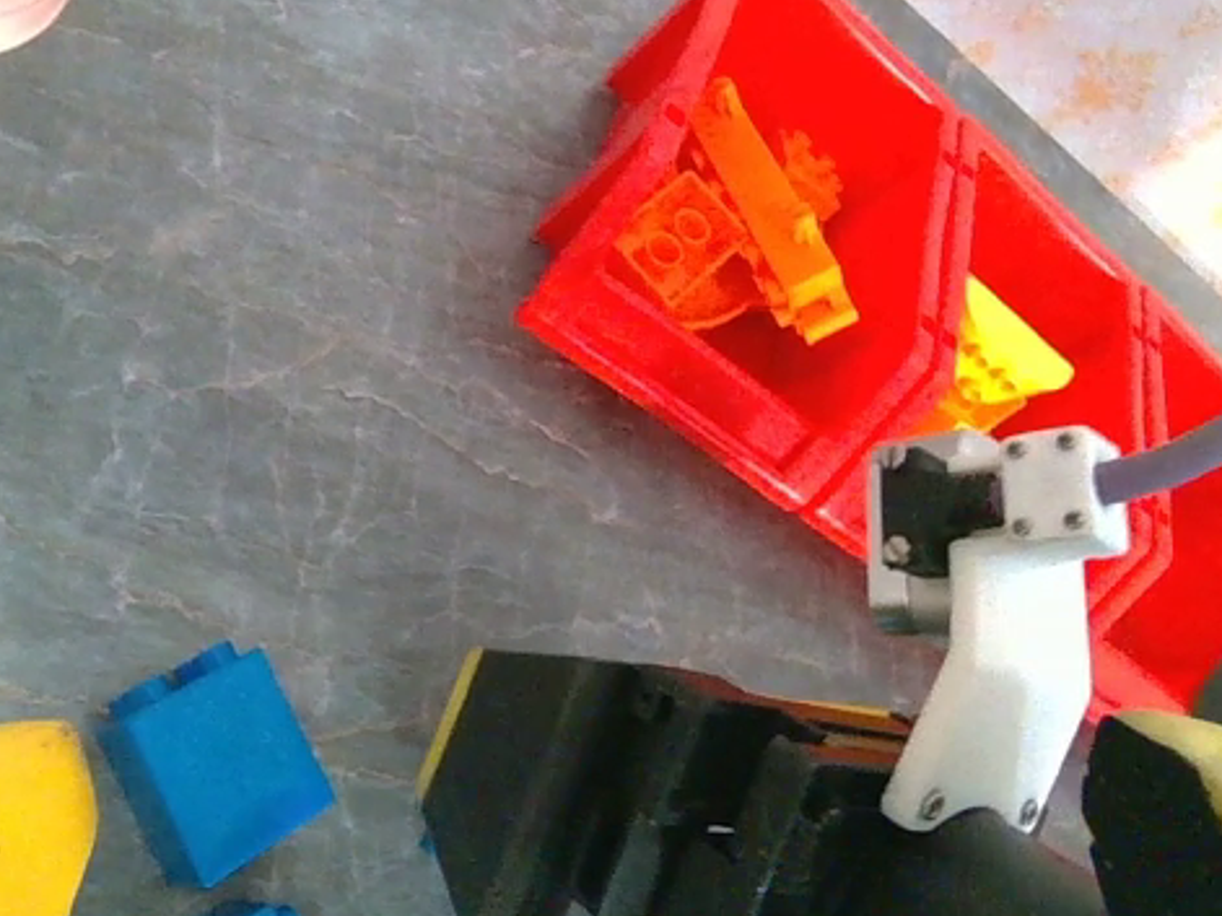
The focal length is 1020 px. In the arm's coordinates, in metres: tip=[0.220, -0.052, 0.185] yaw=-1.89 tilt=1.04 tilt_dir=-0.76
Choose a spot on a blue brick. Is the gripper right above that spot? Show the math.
Blue brick: at (208, 753)
Spot straight below the gripper: (157, 830)
Offset right in the image ≈ 0.007 m
Offset up in the image ≈ 0.015 m
Image right, in the arm's axes = (cos(yaw), sin(yaw)) = (cos(-1.89), sin(-1.89)) = (-0.314, -0.949)
Image up, in the arm's axes = (-sin(yaw), cos(yaw)) = (0.949, -0.314)
Move = offset right × image right + offset up × image up = 0.007 × (-0.314, -0.949) + 0.015 × (0.949, -0.314) = (0.012, -0.011) m
New position = tip + move = (0.220, -0.052) + (0.012, -0.011) = (0.232, -0.063) m
Length of the move = √(0.012² + (-0.011)²) = 0.016 m
Lined up (within 0.02 m)? 0.016 < 0.02, so yes
